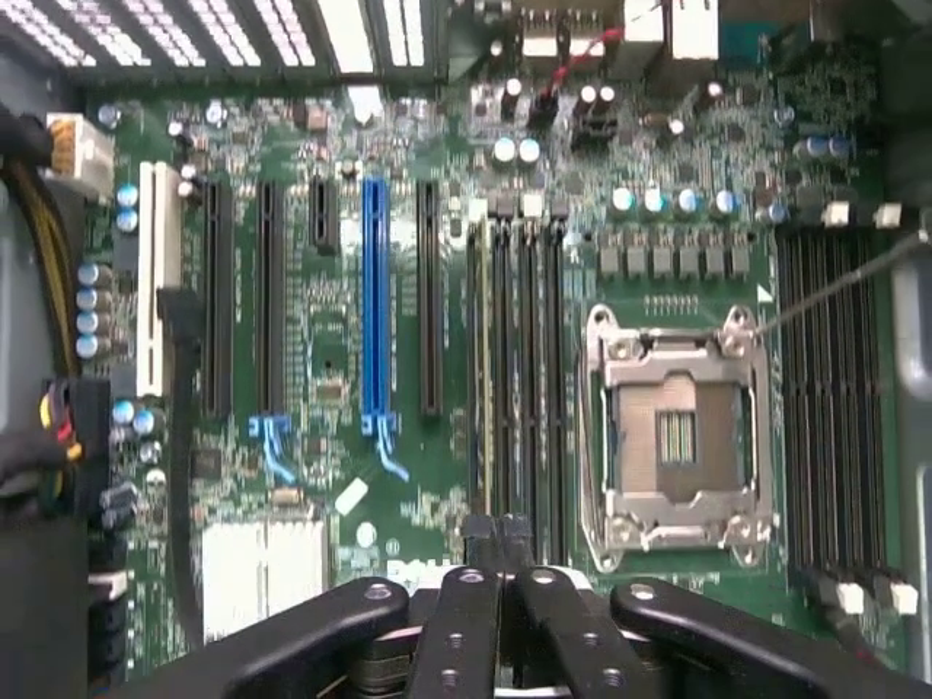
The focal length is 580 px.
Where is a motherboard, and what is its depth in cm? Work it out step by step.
Position in the image: (481, 297)
Endpoints: (111, 379), (883, 330)
Apparent size = sqrt((883 - 111)^2 + (379 - 330)^2) = 774 px
True size ≈ 30.7 cm
Depth = focal length * true size / apparent size = 580 * 30.7 / 774 = 23.0 cm
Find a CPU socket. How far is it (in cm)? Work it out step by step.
Position in the image: (674, 401)
Endpoints: (670, 329), (678, 548)
Apparent size = sqrt((678 - 670)^2 + (548 - 329)^2) = 219 px
True size ≈ 8.4 cm
Depth = focal length * true size / apparent size = 580 * 8.4 / 219 = 22.2 cm
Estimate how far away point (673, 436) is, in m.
0.223
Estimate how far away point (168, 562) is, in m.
0.219
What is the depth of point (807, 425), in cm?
22.6
